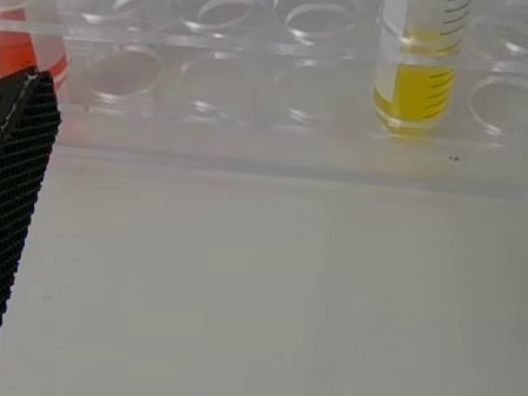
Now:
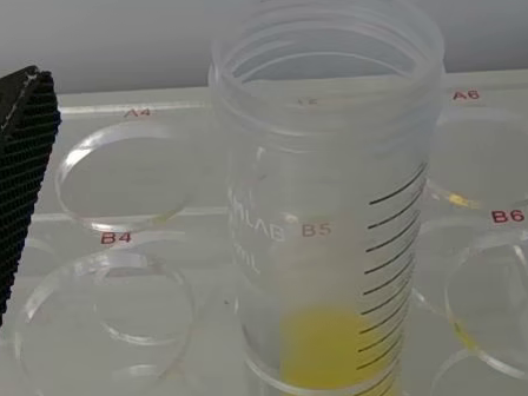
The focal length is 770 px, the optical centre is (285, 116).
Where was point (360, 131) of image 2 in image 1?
out of view
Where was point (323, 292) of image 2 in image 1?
out of view
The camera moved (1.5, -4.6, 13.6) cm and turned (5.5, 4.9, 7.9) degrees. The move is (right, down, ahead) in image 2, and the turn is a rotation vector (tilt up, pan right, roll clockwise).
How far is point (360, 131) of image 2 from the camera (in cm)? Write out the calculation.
Same point in image 1: out of view, so can't triangulate
Depth by eye ≈ 9.1 cm
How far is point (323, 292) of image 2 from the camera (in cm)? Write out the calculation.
Same point in image 1: out of view, so can't triangulate
Depth by eye ≈ 10.6 cm
